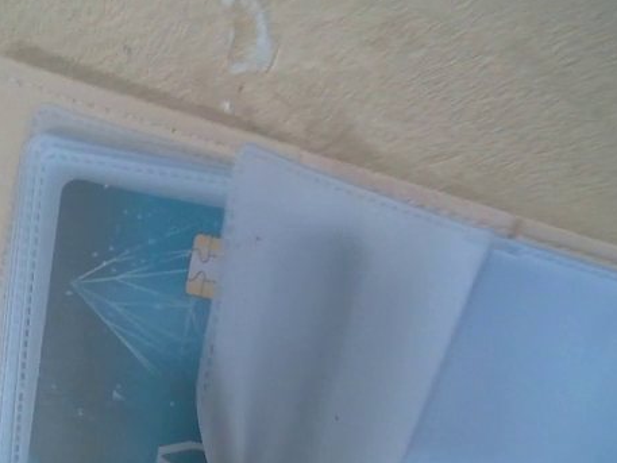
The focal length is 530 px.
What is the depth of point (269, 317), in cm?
10.7
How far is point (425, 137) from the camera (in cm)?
9.9
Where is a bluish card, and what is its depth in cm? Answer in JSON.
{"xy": [116, 439], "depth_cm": 10.7}
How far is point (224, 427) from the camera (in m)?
0.106
